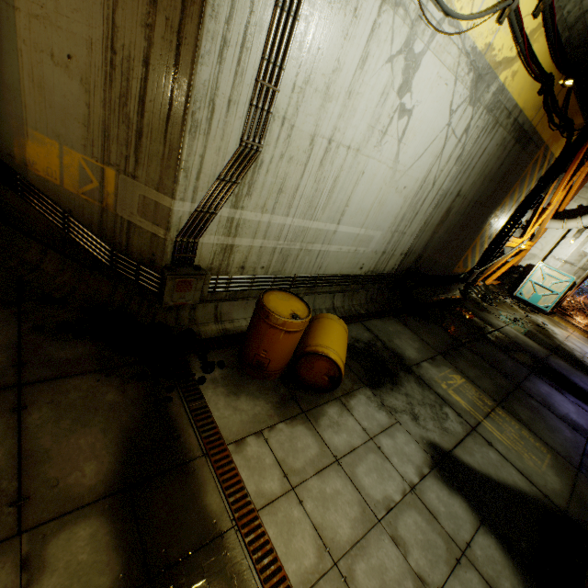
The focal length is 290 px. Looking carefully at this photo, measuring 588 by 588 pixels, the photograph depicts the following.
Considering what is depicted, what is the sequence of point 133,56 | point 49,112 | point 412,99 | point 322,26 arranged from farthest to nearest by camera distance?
point 412,99 → point 49,112 → point 322,26 → point 133,56

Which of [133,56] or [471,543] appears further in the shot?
[471,543]

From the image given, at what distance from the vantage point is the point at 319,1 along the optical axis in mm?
3176

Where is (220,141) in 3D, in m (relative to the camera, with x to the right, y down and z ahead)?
(-0.86, -1.80, 3.47)

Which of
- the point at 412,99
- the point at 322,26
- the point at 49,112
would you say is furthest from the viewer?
the point at 412,99

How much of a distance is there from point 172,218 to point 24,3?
105 inches

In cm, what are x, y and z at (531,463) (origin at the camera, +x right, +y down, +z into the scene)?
(411, 293, 509)

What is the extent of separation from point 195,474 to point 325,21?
517 cm

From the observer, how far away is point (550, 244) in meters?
14.6

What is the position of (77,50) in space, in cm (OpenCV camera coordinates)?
(-237, -268, 323)

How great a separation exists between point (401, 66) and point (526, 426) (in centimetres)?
697

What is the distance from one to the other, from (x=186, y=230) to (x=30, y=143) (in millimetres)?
2395

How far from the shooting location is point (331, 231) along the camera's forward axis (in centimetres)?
553

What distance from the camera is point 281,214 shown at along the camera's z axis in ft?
15.2

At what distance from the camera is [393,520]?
3418 mm

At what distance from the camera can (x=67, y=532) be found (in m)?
2.39

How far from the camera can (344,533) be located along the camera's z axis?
312 cm

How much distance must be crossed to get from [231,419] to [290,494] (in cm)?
110

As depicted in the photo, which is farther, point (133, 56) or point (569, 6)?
point (569, 6)

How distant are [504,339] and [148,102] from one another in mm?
11193

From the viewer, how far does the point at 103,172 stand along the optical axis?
3734 mm

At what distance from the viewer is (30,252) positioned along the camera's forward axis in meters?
4.65

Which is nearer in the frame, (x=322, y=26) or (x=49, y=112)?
(x=322, y=26)
